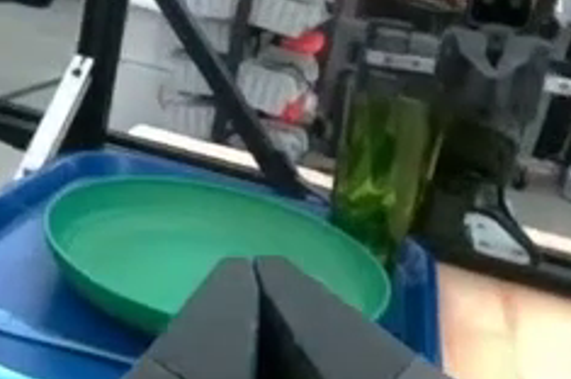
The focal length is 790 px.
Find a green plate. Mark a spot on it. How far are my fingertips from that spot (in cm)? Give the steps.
Where the fingertips would meet: at (247, 285), depth ≈ 10.9 cm
Green plate: at (144, 232), depth ≈ 62.1 cm
Forward = object depth - fingertip depth = 62.1 - 10.9 = 51.2 cm
Right of the fingertips ≈ -3.2 cm
Down from the fingertips ≈ 4.5 cm
Total distance = sqrt(forward^2 + right^2 + down^2) = sqrt(51.2^2 + (-3.2)^2 + 4.5^2) = 51.5 cm
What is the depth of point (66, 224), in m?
0.573
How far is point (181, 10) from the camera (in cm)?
74.8
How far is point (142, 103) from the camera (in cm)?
332.0
